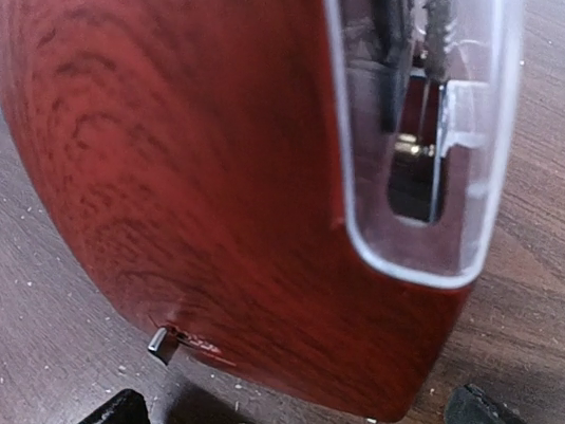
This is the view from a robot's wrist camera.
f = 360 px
Q: Range to the spot at (87, 228)?
A: 6.7 centimeters
Q: More than 4 centimeters between the camera and the spot at (447, 392)?
A: Yes
Q: Please report the distance between the lens and the spot at (308, 422).
A: 9.6 centimeters
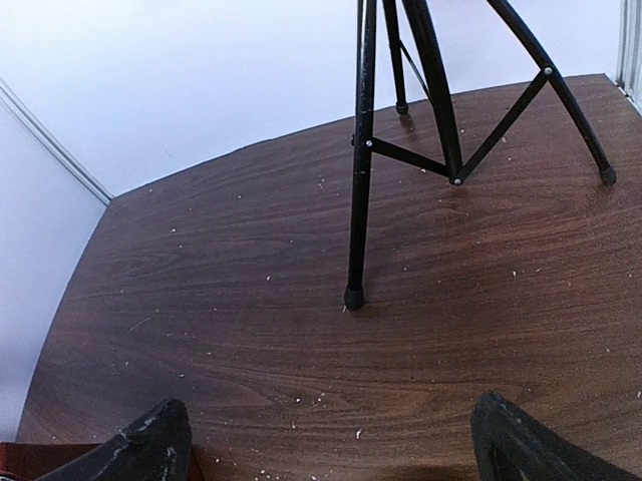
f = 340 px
Q: Range to the spot at (389, 428)?
A: 24.5 centimeters
Q: More than 10 centimeters between the camera and the spot at (213, 389)?
A: Yes
Q: Please report the distance between the lens and the spot at (254, 345).
A: 34.6 centimeters
